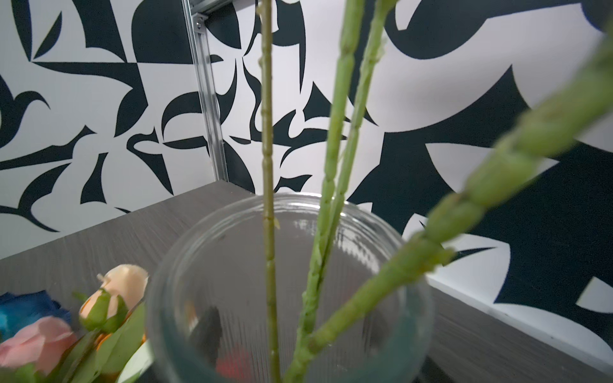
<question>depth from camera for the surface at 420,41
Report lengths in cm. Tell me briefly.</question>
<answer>Roughly 26.0 centimetres from the viewpoint.</answer>
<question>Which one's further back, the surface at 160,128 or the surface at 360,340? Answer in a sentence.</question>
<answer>The surface at 160,128 is the more distant one.</answer>
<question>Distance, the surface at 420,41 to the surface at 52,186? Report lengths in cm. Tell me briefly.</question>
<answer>Close to 68.6 centimetres.</answer>
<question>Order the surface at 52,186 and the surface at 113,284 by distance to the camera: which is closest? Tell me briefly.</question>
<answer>Should be the surface at 113,284.</answer>
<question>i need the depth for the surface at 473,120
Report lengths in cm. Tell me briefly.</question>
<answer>24.8 centimetres from the camera.</answer>
